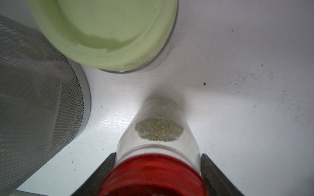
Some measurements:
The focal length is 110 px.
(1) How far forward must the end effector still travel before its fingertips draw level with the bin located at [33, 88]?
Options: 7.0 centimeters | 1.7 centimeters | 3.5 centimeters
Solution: 3.5 centimeters
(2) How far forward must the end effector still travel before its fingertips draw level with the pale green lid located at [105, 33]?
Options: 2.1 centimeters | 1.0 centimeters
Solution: 1.0 centimeters
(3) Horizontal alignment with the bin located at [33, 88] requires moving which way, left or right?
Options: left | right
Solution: left
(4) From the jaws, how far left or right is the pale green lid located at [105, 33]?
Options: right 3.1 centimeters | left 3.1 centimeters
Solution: left 3.1 centimeters
